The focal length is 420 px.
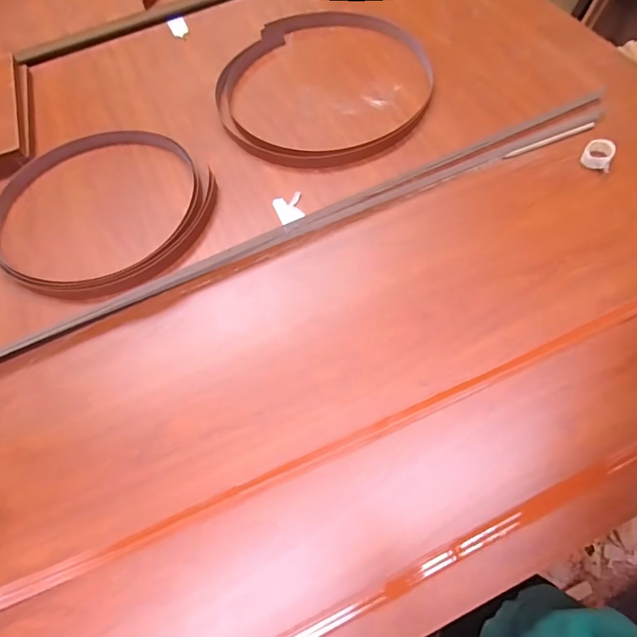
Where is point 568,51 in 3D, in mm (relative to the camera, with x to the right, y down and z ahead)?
(453, -482, 748)

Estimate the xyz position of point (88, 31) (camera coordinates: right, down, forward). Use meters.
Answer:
(-0.475, -0.594, 0.893)

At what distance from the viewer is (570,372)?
0.491 meters

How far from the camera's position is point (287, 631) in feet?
1.358

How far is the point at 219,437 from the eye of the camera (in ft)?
1.634

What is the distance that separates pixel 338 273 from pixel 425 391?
0.686 ft

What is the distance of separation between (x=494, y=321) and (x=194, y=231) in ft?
1.414

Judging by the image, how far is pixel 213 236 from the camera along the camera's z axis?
0.605 metres

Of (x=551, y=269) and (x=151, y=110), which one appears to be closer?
(x=551, y=269)

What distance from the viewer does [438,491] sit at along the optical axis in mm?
450

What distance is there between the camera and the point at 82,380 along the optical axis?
547 mm

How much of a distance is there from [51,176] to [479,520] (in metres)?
0.782

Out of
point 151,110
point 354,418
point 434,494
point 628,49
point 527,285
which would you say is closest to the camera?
point 434,494

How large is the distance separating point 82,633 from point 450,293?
1.836 ft

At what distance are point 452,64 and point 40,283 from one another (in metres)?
0.742

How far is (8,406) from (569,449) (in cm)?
69.0

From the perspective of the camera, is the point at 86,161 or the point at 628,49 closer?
the point at 86,161

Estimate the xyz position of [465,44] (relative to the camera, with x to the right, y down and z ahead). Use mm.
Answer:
(267, -494, 754)

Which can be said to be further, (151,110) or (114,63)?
(114,63)

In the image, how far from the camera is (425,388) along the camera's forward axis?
50.2cm

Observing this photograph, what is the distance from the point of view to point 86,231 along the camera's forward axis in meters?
0.633

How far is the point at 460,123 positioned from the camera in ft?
2.173

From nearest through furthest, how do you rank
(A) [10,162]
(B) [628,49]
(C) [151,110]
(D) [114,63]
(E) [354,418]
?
(E) [354,418] → (A) [10,162] → (C) [151,110] → (D) [114,63] → (B) [628,49]
